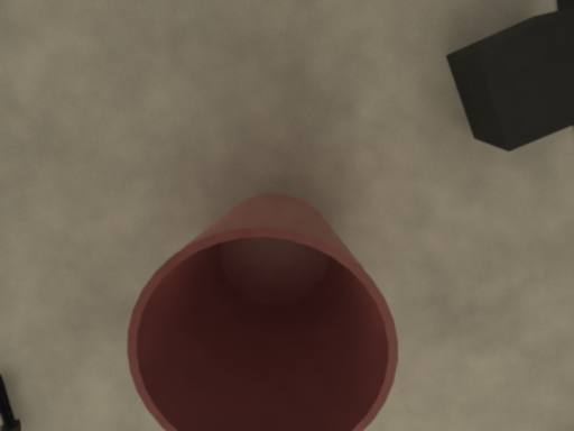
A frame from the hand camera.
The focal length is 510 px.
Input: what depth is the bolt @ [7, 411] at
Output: 27.8 cm
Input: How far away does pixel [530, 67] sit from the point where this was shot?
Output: 19.2 cm
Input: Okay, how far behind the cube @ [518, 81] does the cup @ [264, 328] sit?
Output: 4.8 cm
